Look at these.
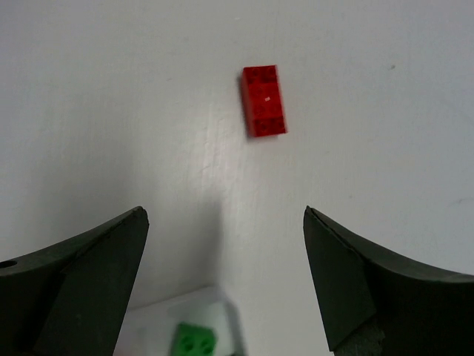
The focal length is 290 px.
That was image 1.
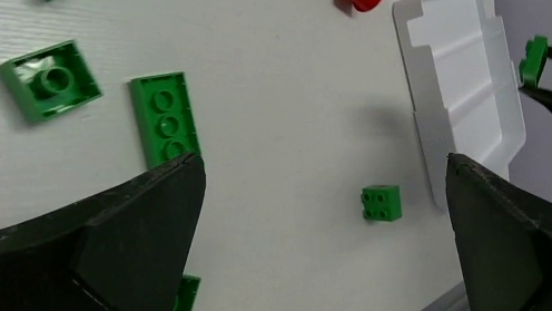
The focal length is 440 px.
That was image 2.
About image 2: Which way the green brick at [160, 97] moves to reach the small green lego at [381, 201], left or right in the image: right.
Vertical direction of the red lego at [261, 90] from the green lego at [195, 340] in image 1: up
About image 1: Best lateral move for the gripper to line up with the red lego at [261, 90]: right.
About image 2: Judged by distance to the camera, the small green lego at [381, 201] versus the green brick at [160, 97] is farther.
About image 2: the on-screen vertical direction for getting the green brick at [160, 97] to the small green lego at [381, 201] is down
